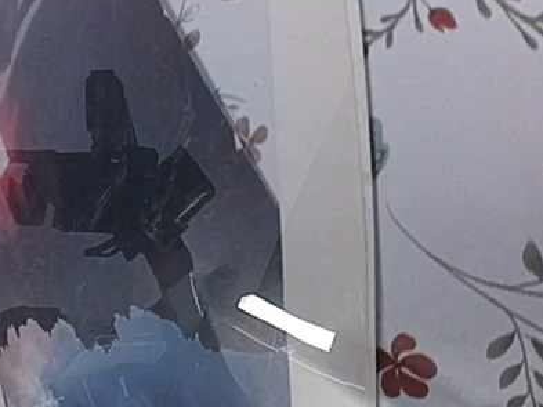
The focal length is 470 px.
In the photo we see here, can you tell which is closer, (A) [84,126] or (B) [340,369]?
(B) [340,369]

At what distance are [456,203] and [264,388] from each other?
74mm

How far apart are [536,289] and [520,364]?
0.02 m

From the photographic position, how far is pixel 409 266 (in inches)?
3.82

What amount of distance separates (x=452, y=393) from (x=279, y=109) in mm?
78

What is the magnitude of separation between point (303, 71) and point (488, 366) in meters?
0.08

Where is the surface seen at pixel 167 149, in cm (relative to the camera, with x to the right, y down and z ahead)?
(-3.2, -1.7, 14.2)

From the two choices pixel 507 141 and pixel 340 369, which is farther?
pixel 340 369

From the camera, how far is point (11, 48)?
0.22m

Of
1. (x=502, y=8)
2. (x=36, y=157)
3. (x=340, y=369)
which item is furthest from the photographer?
(x=36, y=157)

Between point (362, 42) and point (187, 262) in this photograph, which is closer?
point (362, 42)

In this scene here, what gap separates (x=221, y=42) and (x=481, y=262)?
89mm

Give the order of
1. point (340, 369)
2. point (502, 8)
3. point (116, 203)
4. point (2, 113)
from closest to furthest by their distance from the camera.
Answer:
point (502, 8), point (340, 369), point (116, 203), point (2, 113)

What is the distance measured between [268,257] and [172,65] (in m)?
0.07

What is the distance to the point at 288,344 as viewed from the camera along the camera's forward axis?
119 millimetres

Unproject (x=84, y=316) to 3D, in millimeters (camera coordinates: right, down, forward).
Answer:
(-79, 47, 185)

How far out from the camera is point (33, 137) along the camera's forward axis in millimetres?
204

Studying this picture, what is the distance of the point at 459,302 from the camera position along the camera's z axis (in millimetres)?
90

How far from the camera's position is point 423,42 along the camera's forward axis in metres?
0.09

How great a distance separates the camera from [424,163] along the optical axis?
9.4cm

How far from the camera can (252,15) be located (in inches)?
4.68

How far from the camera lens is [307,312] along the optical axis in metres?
0.12

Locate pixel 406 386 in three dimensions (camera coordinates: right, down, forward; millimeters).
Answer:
(31, 42, 99)
